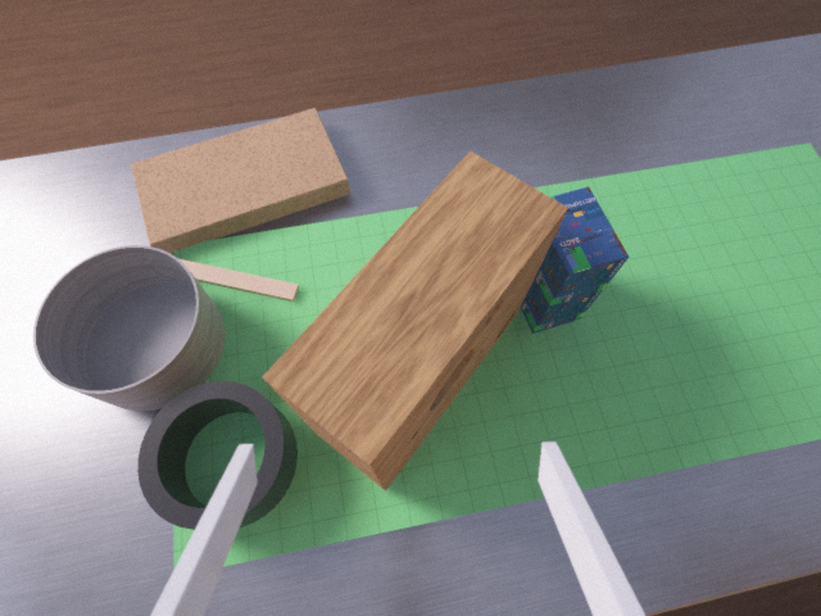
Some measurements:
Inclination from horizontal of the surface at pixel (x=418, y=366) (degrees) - 0 deg
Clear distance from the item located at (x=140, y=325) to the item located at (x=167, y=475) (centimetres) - 1.6cm
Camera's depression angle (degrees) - 66 deg
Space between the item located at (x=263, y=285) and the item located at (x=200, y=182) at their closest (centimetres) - 1.1cm
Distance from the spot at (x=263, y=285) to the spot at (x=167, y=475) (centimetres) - 17.6cm
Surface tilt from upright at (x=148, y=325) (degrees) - 90 deg
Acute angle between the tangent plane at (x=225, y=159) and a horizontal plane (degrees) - 0 deg
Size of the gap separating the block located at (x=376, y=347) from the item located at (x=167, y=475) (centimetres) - 1.7cm
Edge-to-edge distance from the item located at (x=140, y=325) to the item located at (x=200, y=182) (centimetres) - 3.0cm
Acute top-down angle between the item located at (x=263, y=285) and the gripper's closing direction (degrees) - 14 deg
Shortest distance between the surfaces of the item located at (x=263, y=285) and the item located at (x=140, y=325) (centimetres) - 0.6cm
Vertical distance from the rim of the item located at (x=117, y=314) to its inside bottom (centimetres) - 6.0cm
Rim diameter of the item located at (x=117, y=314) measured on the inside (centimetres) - 11.9cm
